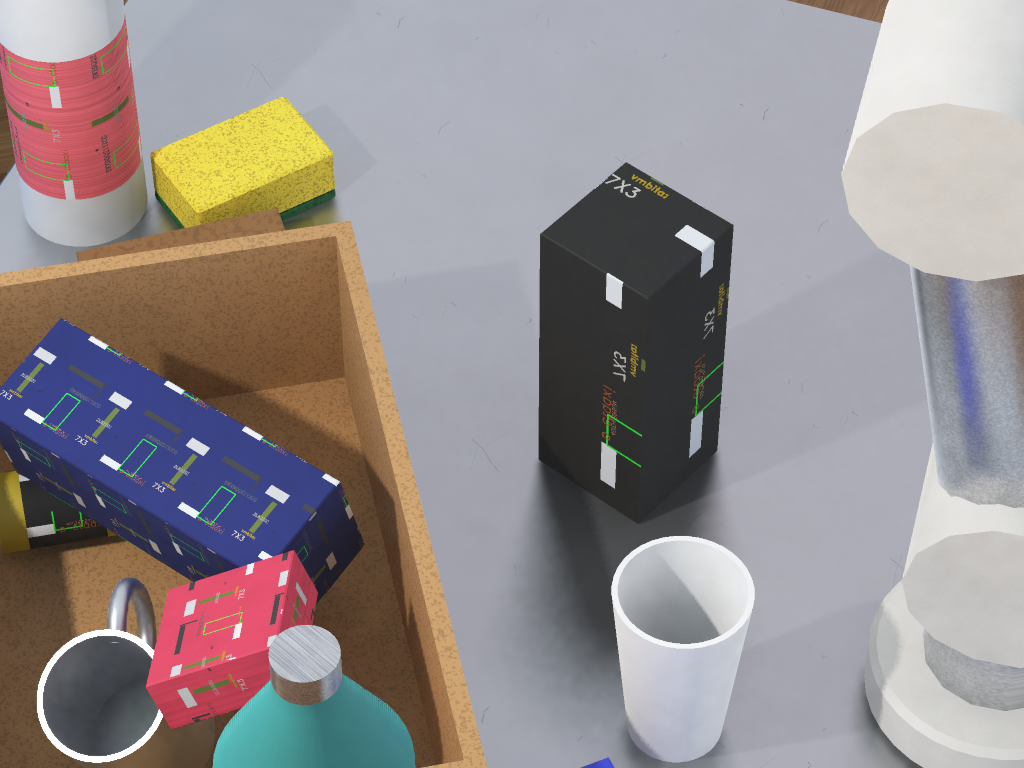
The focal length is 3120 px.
point (980, 106) depth from viewpoint (centimeters)	130
the mug @ (114, 696) camera depth (centimeters)	164
distance camera to point (187, 599) (centimeters)	156
spatial distance the box @ (225, 637) to the mug @ (114, 696) (centimeters)	14
point (187, 599) → point (746, 534) length (centimeters)	34
depth of the box @ (225, 637) (centimeters)	152
sensor-to-point (113, 129) distance (centimeters)	184
